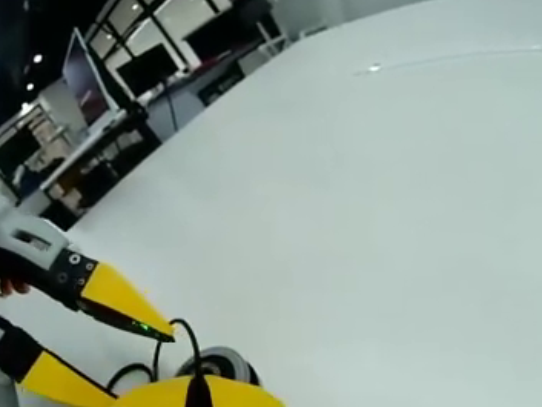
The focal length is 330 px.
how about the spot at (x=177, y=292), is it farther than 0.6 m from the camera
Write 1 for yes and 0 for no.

0

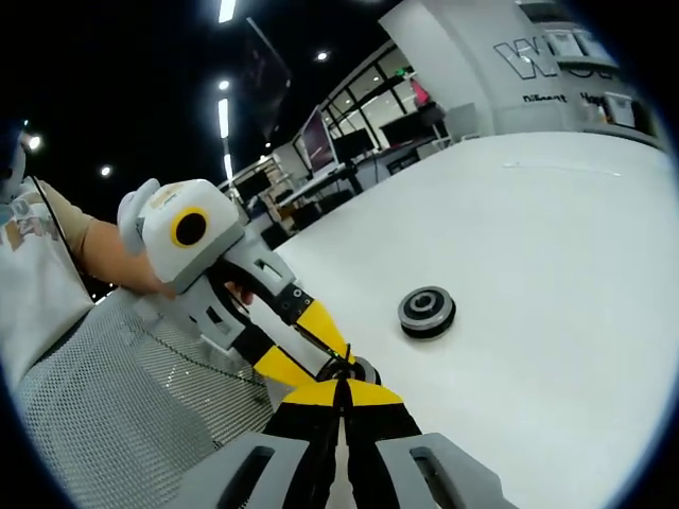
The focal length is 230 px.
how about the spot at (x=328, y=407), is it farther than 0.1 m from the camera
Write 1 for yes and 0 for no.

0

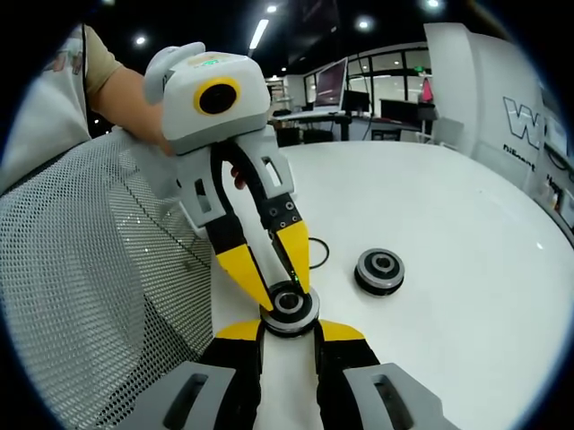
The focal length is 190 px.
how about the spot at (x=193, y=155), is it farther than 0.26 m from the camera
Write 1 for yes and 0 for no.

0

